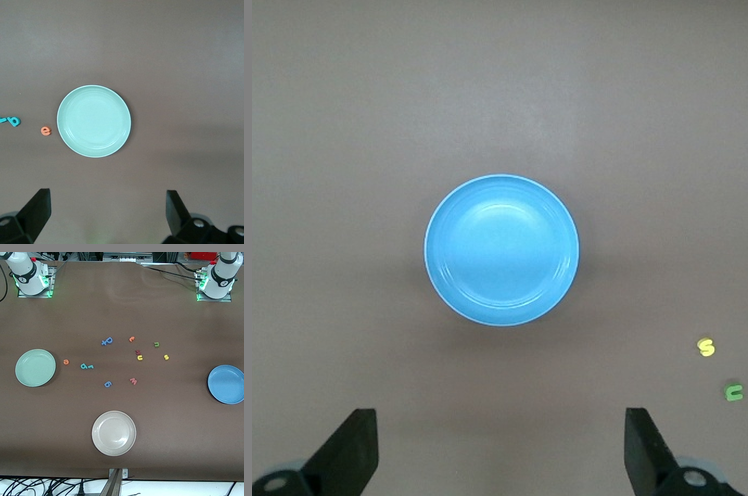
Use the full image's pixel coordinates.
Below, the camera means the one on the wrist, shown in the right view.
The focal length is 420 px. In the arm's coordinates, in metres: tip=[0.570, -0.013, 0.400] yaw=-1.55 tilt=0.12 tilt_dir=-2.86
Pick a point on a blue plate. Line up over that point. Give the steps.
Blue plate: pixel (503, 250)
Spot straight below the gripper: (510, 242)
Error right in the image: about -0.010 m
Error up in the image: about -0.009 m
Image right, in the arm's axes = (cos(yaw), sin(yaw)) = (cos(-1.55), sin(-1.55)) = (0.021, -1.000)
Image up, in the arm's axes = (-sin(yaw), cos(yaw)) = (1.000, 0.021)
Move = error right * image right + error up * image up = -0.010 * (0.021, -1.000) + (-0.009) * (1.000, 0.021) = (-0.009, 0.010) m
New position = tip + move = (0.570, -0.013) + (-0.009, 0.010) = (0.561, -0.003) m
Length of the move = sqrt((-0.009)^2 + 0.010^2) = 0.013 m
Lined up already (within 0.02 m)? 0.013 < 0.02, so yes
